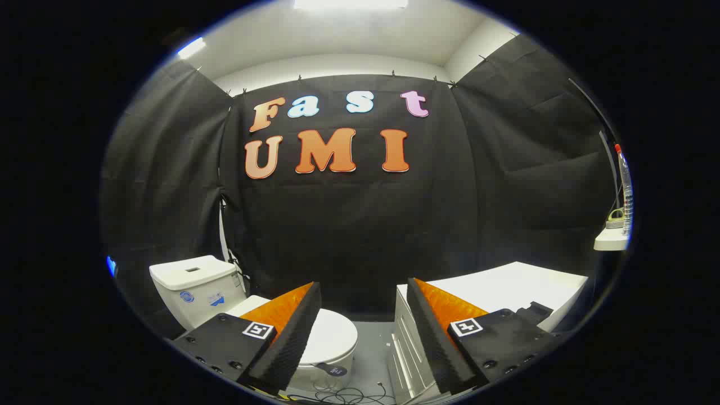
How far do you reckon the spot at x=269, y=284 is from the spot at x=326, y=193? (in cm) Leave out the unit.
93.3
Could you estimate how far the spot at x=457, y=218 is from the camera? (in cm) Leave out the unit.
106.8
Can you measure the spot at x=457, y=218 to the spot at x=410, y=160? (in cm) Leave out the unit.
51.8
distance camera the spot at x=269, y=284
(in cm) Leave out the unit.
118.6
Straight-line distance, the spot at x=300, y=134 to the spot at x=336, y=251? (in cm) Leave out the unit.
91.6
